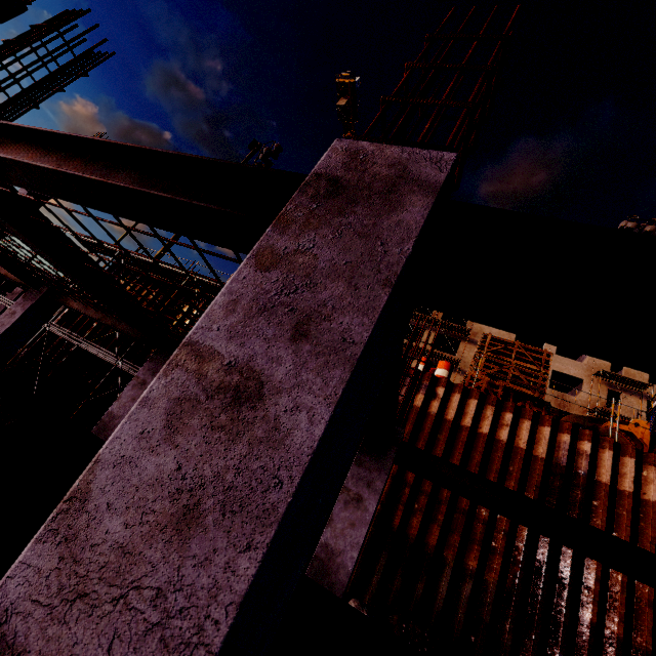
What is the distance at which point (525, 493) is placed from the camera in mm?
8781

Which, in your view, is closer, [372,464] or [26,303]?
[372,464]

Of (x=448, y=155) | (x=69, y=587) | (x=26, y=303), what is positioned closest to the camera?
(x=69, y=587)

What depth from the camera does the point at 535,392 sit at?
10812 mm

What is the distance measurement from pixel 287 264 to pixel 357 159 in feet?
2.24

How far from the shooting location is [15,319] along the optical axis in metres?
8.58

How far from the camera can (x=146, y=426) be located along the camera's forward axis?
3.31 ft

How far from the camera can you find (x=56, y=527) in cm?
90

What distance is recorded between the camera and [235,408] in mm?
995

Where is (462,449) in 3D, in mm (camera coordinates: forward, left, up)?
(9438, -3878, -3495)

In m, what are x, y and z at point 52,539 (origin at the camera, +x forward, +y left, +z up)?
(0.88, 0.74, -0.57)

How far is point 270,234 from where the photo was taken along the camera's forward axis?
53.9 inches

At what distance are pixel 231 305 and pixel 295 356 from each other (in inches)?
13.3

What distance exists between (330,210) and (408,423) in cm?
966

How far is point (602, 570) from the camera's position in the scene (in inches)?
303

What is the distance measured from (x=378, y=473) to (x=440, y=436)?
201 inches

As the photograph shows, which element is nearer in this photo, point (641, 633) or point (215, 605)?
point (215, 605)

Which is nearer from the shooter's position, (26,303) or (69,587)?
(69,587)

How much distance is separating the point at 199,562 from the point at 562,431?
1130cm

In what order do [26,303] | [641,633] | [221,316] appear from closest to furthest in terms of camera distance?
[221,316]
[641,633]
[26,303]

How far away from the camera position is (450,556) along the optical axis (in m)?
8.24

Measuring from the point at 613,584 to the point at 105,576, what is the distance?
1120 cm

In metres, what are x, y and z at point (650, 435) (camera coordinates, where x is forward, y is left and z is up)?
(13.40, -13.17, -4.38)
